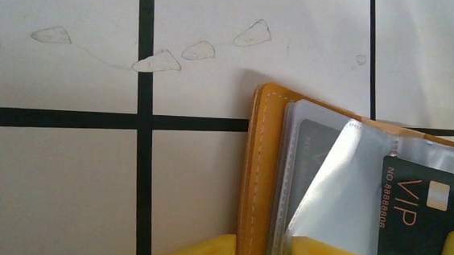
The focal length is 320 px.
Gripper's leading side when heading for the black VIP credit card at x=428, y=203, camera view: right or left? -> Right.
Sweeping across the picture rightward, which of the black VIP credit card at x=428, y=203 or the grey credit card at x=317, y=137 gets touched first? -> The grey credit card.
After mirroring the image top-to-bottom, which would appear higher, the black VIP credit card at x=428, y=203 or the grey credit card at x=317, y=137? -> The black VIP credit card.
Which vertical line of a 3x3 composition grid lies closer to the grey credit card at x=317, y=137: right or left? -> Right.
